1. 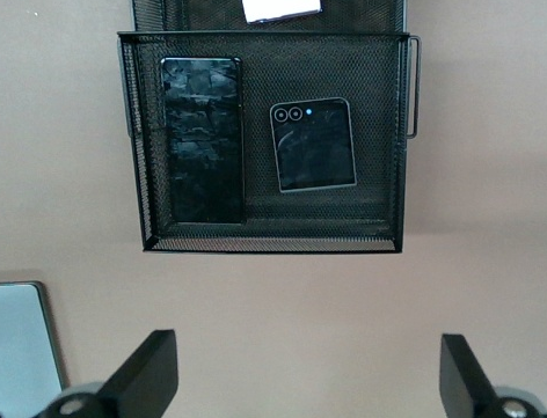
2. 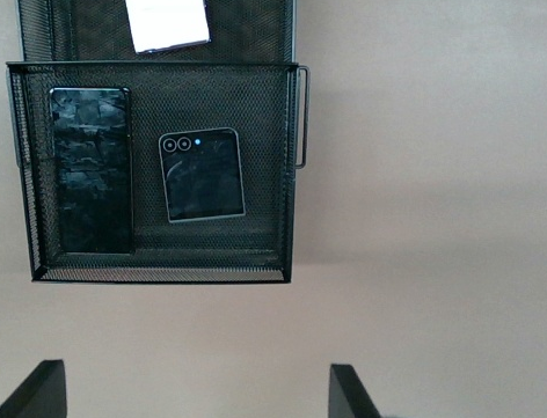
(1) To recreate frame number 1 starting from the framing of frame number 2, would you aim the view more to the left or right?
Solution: Left.
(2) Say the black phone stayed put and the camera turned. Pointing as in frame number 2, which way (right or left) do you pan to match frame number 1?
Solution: Left.
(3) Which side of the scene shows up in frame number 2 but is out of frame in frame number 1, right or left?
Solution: Right.
